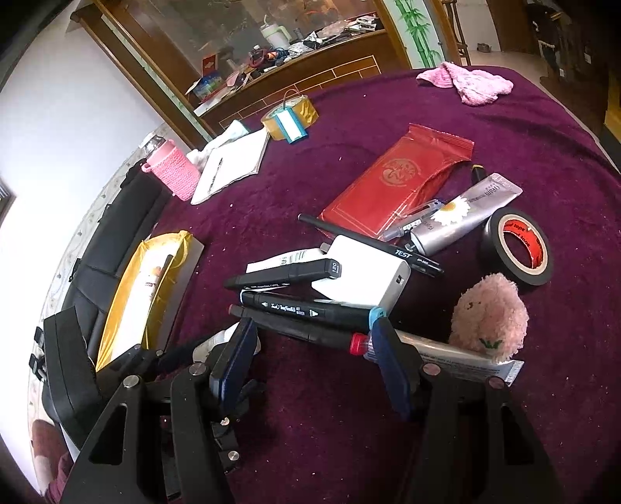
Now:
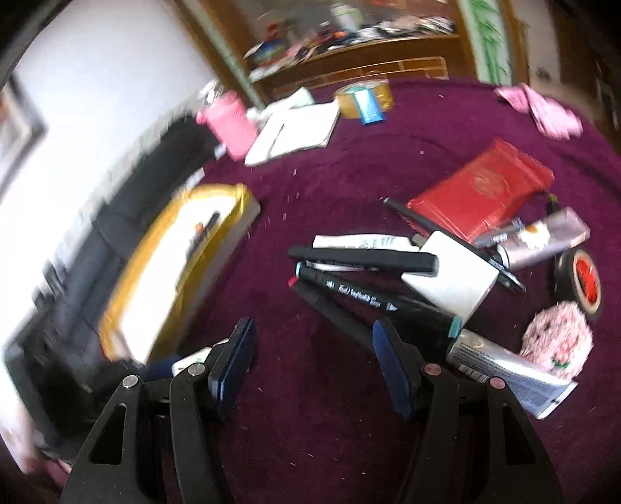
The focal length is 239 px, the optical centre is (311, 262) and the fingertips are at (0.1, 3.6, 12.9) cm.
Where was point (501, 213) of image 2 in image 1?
[413, 199]
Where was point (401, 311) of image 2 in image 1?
[323, 316]
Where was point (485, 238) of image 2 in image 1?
[395, 229]
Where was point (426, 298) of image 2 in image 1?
[337, 301]
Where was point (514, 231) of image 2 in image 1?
[430, 213]
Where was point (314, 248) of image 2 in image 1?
[243, 275]
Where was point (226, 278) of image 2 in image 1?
[183, 314]
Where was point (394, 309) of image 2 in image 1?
[316, 315]
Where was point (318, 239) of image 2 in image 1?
[250, 266]
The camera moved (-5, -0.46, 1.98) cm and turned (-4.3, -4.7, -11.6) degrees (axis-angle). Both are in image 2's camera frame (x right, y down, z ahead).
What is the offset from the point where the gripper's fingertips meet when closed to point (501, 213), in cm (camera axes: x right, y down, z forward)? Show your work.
In image 1: (413, 199)
Lens distortion: too large to triangulate
Depth by eye ≈ 15.0 cm
Right of the camera ≈ 15.9 cm
Down from the camera ≈ -4.1 cm
Offset = (right, down, depth) − fingertips = (15.9, -4.1, 15.0) − (0.1, 3.6, 12.9) = (15.8, -7.7, 2.1) cm
Between the fingers? no
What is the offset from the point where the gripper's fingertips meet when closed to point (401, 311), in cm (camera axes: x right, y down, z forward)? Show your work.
In image 1: (323, 316)
Lens distortion: too large to triangulate
Depth by eye ≈ 14.4 cm
Right of the camera ≈ 5.8 cm
Down from the camera ≈ 3.2 cm
Offset = (right, down, depth) − fingertips = (5.8, 3.2, 14.4) − (0.1, 3.6, 12.9) = (5.7, -0.4, 1.5) cm
Between the fingers? no
